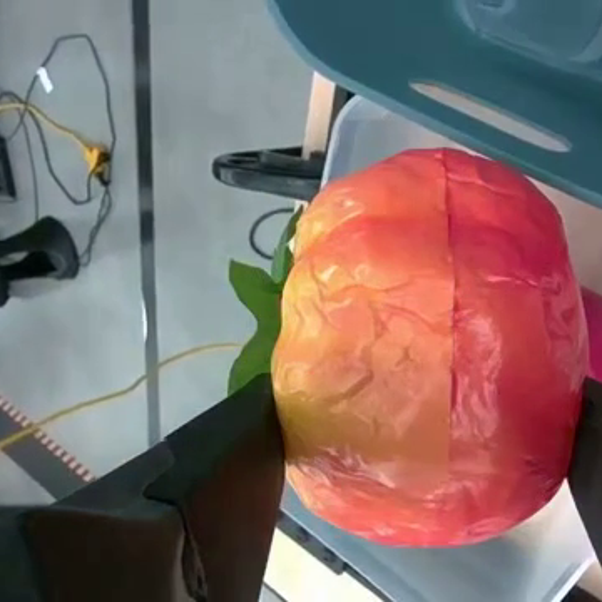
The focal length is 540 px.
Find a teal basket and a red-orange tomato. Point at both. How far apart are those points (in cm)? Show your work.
Teal basket: pixel (556, 82), depth: about 17.2 cm
Red-orange tomato: pixel (428, 365), depth: about 8.4 cm
Offset across the image: about 9.4 cm
Depth offset = 17.2 - 8.4 = 8.8 cm
Straight-line distance = sqrt(offset across the image^2 + depth offset^2) = sqrt(9.4^2 + 8.8^2) = 12.9 cm
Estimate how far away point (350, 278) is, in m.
0.089
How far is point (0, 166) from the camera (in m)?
2.109
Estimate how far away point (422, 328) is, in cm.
8.4
